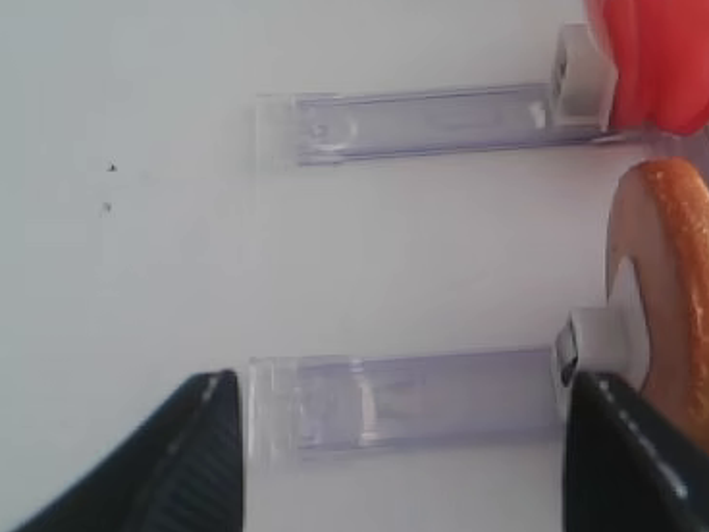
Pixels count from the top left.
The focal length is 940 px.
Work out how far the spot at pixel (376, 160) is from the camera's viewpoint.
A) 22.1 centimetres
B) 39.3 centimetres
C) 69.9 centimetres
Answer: B
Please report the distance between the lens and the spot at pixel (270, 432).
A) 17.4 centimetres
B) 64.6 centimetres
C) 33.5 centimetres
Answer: C
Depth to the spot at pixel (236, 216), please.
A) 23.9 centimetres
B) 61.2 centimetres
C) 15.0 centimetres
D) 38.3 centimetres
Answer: D
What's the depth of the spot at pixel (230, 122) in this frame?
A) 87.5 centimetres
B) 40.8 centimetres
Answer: B
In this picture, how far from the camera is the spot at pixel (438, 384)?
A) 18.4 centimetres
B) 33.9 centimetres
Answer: B
